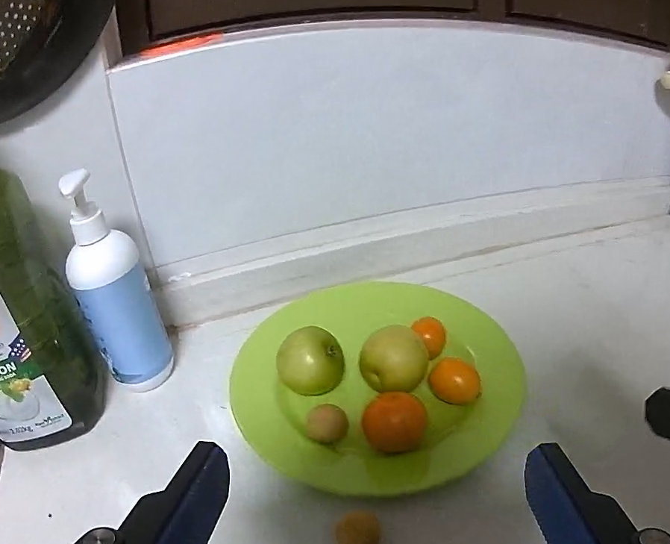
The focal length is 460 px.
- Let me know the depth of the pale blue-grey backsplash wall located at (x=383, y=134). Measure in millimeters. Roughly is fine. Return JSON.
- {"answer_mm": 415}
- Tell me whether pixel (x=405, y=119) is closer to the camera than the green plate located at (x=487, y=418). Return JSON.
- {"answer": false}
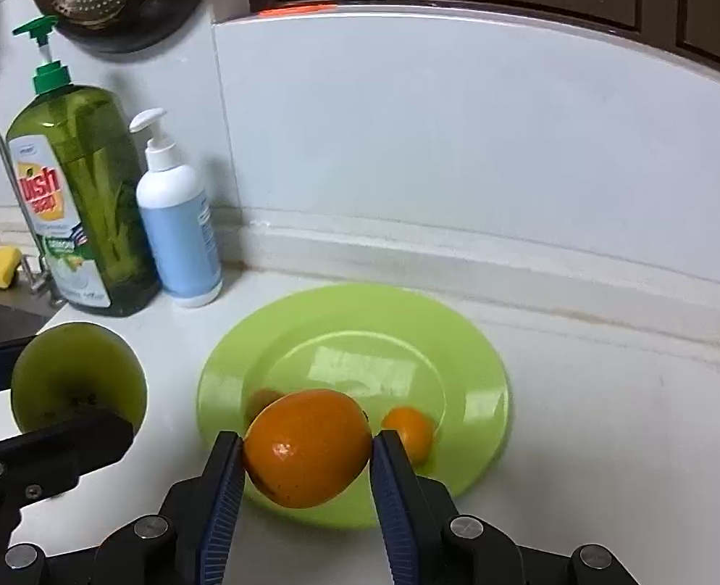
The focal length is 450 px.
- Let me know the depth of the plate located at (x=482, y=375). Measure in millimeters. Roughly is fine. Return JSON.
- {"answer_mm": 315}
- Tell me whether pixel (x=371, y=509) is closer to the camera than pixel (x=16, y=110). Return JSON.
- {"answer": true}
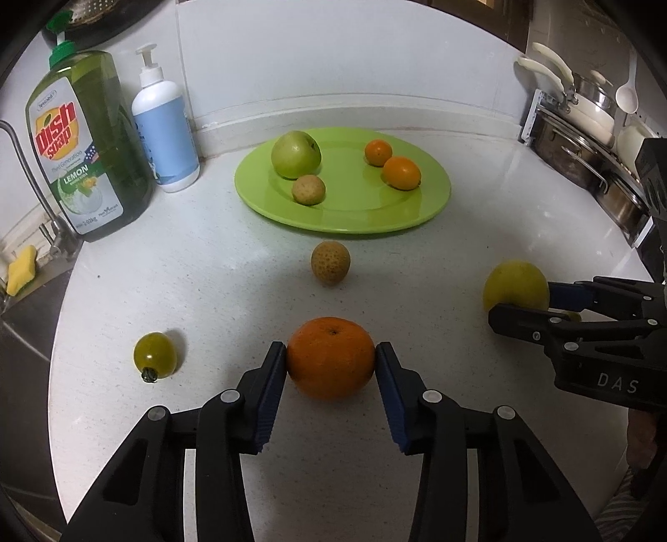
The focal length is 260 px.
- Let me know the depth of the counter located at (x=480, y=259). Measure in millimeters. Roughly is fine. Return JSON.
- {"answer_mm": 191}
- Tell me whether pixel (x=335, y=384) is closer to the camera than pixel (x=186, y=244). Return JSON.
- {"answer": true}
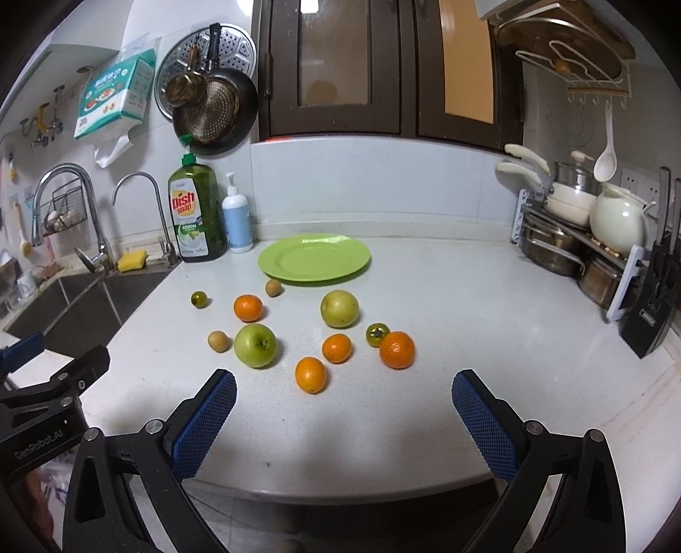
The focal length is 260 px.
- Let me know the depth of the green plate located at (x=314, y=258). Measure in millimeters. Roughly is fine. Return JSON.
- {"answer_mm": 531}
- Tell me whether the dish soap bottle located at (x=196, y=212) is closer to the camera than the white counter located at (x=446, y=306). Return JSON.
- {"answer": false}
